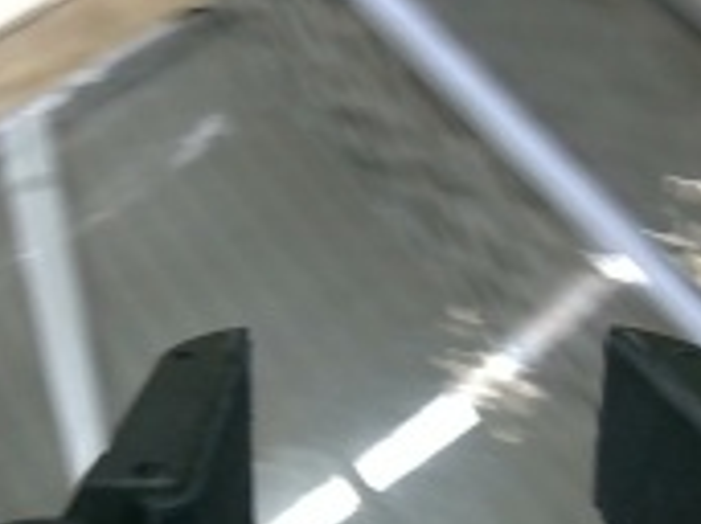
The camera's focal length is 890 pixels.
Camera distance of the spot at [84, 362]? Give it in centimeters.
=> 24.3
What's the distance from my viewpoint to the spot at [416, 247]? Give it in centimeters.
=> 25.1
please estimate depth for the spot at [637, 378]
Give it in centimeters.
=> 9.0
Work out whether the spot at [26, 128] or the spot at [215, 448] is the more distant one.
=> spot at [26, 128]
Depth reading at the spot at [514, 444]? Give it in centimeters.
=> 22.3
